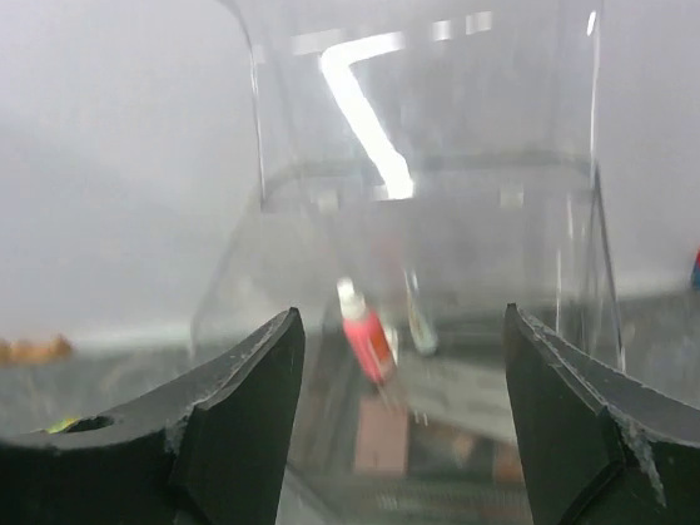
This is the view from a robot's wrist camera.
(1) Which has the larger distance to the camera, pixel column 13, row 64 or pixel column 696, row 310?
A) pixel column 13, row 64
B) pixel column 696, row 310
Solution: B
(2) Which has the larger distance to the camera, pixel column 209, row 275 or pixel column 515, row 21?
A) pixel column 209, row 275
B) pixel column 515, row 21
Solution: A
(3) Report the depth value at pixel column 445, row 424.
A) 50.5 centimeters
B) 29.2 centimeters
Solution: A
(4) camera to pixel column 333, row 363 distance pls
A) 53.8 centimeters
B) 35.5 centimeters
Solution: A
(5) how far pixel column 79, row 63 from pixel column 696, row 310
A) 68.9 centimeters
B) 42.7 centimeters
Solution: A
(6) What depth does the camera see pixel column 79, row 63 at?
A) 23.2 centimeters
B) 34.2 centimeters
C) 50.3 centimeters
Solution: C
